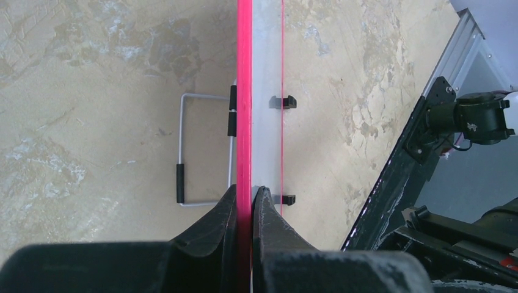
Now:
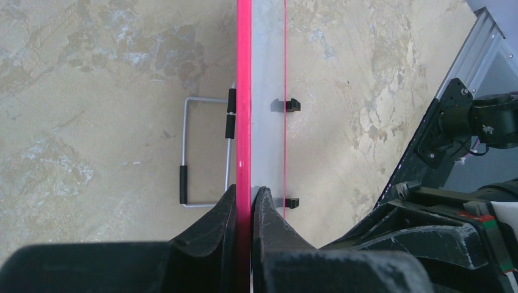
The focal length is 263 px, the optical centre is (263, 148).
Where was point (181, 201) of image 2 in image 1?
[178, 201]
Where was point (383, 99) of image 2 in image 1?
[374, 96]
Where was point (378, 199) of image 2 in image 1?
[369, 194]
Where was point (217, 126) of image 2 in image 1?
[213, 123]
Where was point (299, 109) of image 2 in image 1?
[295, 106]
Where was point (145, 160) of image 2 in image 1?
[140, 158]
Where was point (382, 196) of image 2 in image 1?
[373, 191]
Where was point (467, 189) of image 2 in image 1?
[451, 185]
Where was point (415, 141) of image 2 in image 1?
[403, 138]
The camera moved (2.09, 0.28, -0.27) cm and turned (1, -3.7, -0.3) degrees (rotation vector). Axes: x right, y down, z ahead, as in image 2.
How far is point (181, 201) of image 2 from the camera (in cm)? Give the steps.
Same point in image 1: (178, 201)
Lens distortion: small
With the camera's turn undone = (178, 201) rotated by (-1, 3.7, 0.3) degrees = (196, 204)
Parallax in x = 196 - 181 = 15 px
Pixels from centre = 196 - 263 = -67 px
Depth = (focal length × move right - pixels from centre × move ahead) / parallax = (263 × 2.09 - (-67) × (-0.27)) / 15 = (549.67 - 18.09) / 15 = 531.58 / 15 = 35.4 cm
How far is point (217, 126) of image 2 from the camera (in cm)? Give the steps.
Same point in image 1: (213, 123)
Lens distortion: small
With the camera's turn undone = (213, 123) rotated by (-1, 3.7, 0.3) degrees = (231, 128)
Parallax in x = 231 - 217 = 14 px
Pixels from centre = 231 - 263 = -32 px
Depth = (focal length × move right - pixels from centre × move ahead) / parallax = (263 × 2.09 - (-32) × (-0.27)) / 14 = (549.67 - 8.64) / 14 = 541.03 / 14 = 38.6 cm
